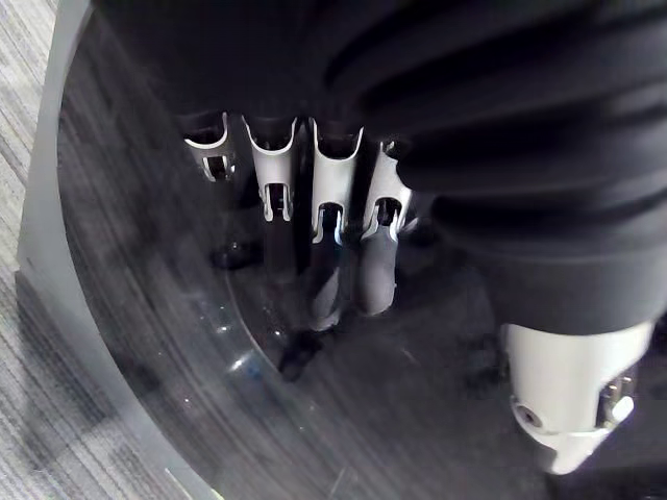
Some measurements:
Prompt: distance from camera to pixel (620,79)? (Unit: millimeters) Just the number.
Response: 40

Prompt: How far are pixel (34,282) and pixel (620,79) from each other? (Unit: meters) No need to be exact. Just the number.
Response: 0.65

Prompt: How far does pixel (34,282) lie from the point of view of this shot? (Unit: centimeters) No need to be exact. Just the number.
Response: 46

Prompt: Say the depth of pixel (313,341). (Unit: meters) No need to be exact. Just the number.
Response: 0.17

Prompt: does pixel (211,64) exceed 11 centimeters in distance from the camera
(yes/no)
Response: No.

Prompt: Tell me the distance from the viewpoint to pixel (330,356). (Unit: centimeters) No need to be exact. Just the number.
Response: 17

